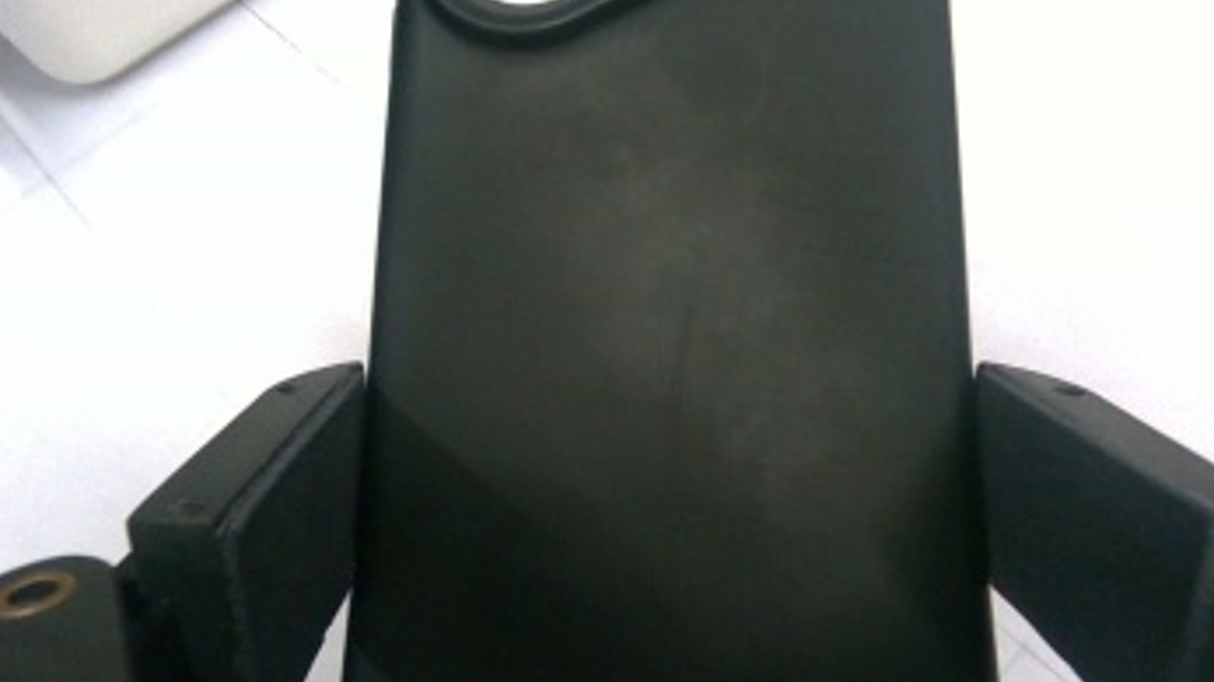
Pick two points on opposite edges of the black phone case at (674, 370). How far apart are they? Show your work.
Actual size ~ 6.5 cm
Edge pixels: (372, 370), (970, 370)
Size in the image = 970 - 372 = 598 px
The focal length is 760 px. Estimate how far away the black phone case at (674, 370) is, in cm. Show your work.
Distance = focal length * actual size / size in the image = 760 * 6.5 / 598 = 8.3 cm
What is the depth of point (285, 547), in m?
0.065
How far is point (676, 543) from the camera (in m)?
0.078
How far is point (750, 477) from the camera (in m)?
0.079
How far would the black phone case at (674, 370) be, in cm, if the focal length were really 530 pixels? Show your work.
Distance = focal length * actual size / size in the image = 530 * 6.5 / 598 = 5.8 cm
